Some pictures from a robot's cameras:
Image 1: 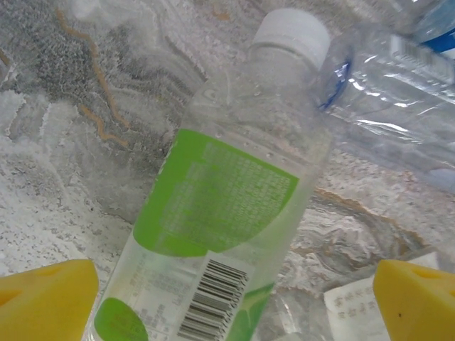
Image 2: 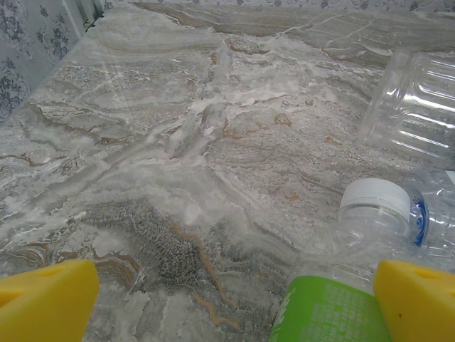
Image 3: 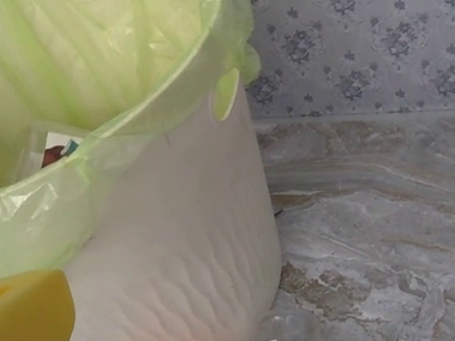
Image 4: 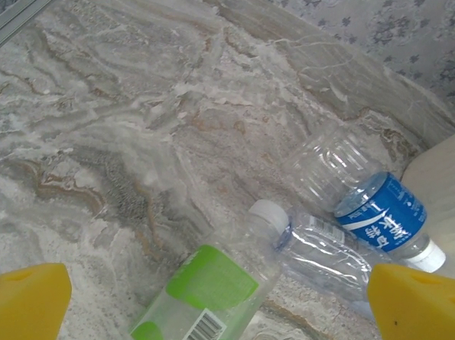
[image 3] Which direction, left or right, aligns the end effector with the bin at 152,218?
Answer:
Left
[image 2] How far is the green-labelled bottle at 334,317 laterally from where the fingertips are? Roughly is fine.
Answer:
3 centimetres to the right
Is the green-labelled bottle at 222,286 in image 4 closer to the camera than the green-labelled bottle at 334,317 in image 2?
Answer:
No
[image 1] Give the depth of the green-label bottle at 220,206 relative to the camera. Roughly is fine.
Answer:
9 centimetres
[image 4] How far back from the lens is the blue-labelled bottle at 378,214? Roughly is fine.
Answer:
25 centimetres
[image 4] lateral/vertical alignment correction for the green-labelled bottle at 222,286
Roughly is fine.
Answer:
0 centimetres to the right, 8 centimetres down
